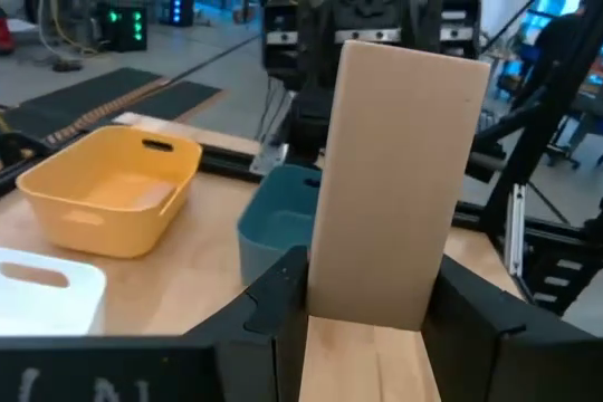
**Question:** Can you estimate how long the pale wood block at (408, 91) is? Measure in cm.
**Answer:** ~6.3cm

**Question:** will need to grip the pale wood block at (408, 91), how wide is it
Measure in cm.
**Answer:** ~3.0cm

